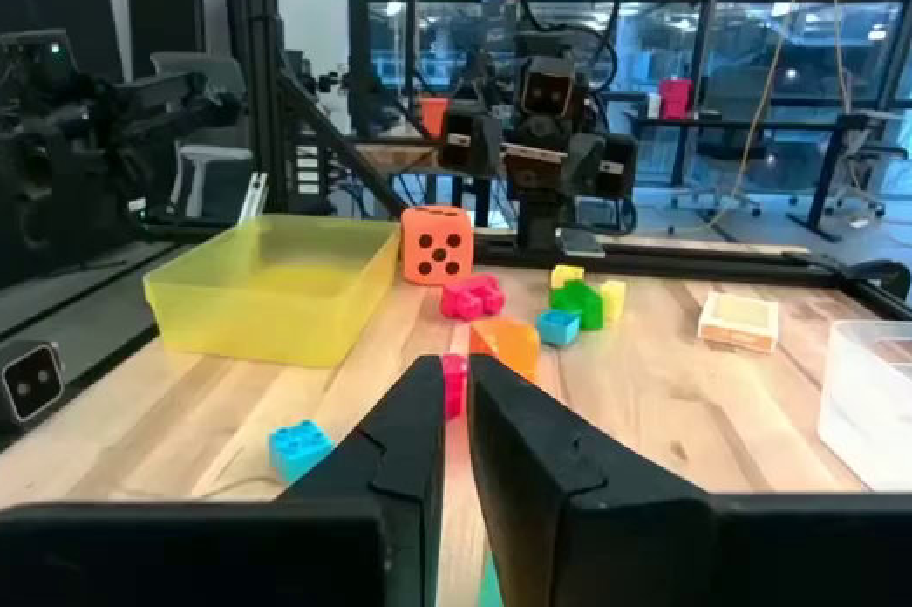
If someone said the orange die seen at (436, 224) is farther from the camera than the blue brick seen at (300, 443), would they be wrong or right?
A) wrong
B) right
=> B
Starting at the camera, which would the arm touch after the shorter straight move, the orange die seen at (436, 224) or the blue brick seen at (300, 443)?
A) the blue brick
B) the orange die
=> A
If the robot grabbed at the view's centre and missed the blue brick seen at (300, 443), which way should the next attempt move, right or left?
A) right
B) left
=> B
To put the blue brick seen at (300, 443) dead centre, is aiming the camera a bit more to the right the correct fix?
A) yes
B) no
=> B
